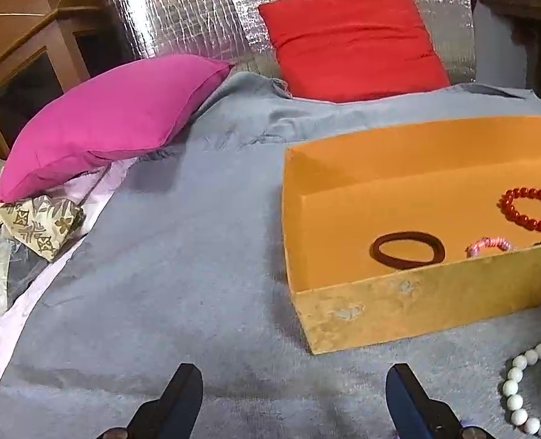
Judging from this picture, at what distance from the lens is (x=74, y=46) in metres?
0.68

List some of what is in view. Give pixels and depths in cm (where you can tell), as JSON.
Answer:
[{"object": "silver foil panel", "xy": [203, 8], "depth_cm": 81.3}, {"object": "pink bracelet", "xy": [489, 242]}, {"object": "grey cloth", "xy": [193, 289], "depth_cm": 29.5}, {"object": "box", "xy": [474, 289], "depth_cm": 16.8}, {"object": "magenta cushion", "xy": [109, 115], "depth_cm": 41.1}, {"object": "red cushion", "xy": [352, 41], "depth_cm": 73.5}]

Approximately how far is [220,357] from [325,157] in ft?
0.72

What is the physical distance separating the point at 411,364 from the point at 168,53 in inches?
38.92

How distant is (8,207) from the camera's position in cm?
50.4

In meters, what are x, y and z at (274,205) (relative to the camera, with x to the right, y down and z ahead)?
(0.005, -0.015, 0.375)

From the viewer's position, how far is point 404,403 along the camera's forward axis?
0.09 meters

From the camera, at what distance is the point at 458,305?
0.576 ft

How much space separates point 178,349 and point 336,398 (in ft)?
0.42

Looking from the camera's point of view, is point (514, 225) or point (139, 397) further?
point (514, 225)

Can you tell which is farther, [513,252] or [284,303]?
[284,303]

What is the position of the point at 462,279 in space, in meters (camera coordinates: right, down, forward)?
(0.105, 0.030, 0.163)

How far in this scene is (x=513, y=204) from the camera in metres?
0.26

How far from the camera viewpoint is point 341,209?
0.33m

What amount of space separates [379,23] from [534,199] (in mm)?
671

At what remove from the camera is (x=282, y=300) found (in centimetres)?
25.6

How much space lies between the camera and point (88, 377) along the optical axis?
0.774 feet
